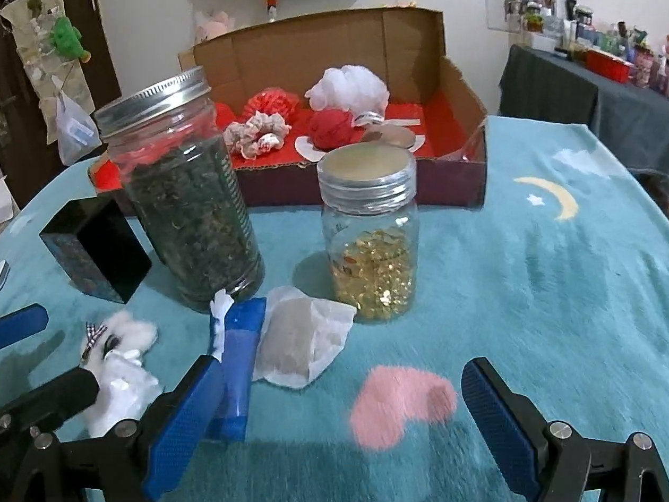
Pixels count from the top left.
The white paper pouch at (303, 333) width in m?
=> 0.040
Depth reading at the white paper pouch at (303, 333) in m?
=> 0.146
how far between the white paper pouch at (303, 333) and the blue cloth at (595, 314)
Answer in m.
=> 0.161
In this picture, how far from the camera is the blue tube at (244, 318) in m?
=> 0.155
